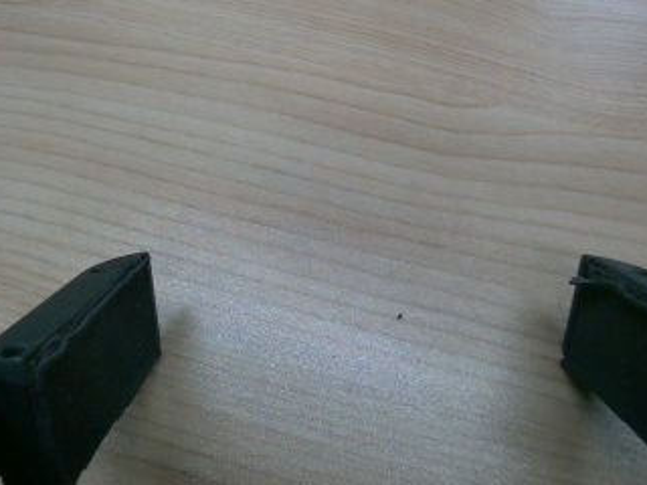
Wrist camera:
Point 597,443 is at a depth of 0.088 meters.
The camera is separated from point 306,170 by 0.118 meters.
From where the picture was taken, point 189,304 is about 0.101 meters away.
Point 563,435 appears at a camera distance of 0.089 meters.
In this image, the depth of point 494,382 is roughly 0.093 meters.
In this image, the depth of point 217,350 is roughly 0.097 meters.
